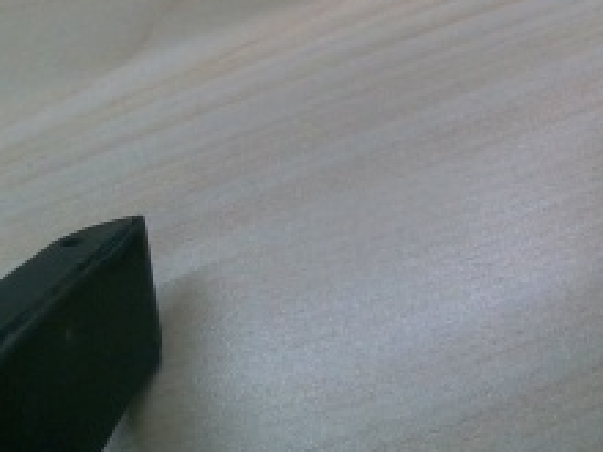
The depth gap between point (x=102, y=368) and the farther point (x=127, y=42) is eight centimetres.
From the viewpoint of this photo, point (x=412, y=297) is twelve centimetres away.
From the lens, point (x=267, y=226) is about thirteen centimetres away.
Point (x=171, y=176) appears at a camera distance of fourteen centimetres.
Point (x=97, y=28) appears at a camera distance of sixteen centimetres.
Seen from the camera, point (x=185, y=26) lies at a depth of sixteen centimetres.
